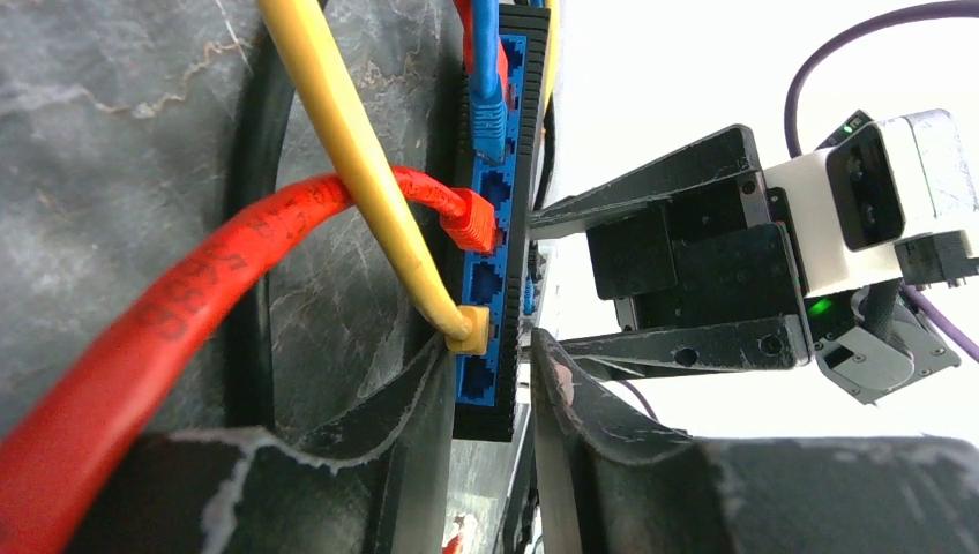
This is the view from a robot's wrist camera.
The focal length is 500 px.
Question: Is the red plug near (470, 227) within 0.9 inches of the gripper's line of approach?
Answer: nope

Question: How much space is there between your fingertips and the yellow plug near (473, 345)?
Answer: roughly 0.7 inches

Question: Give me the range from the camera to the red plug near (470, 227).
Answer: roughly 5.0 inches

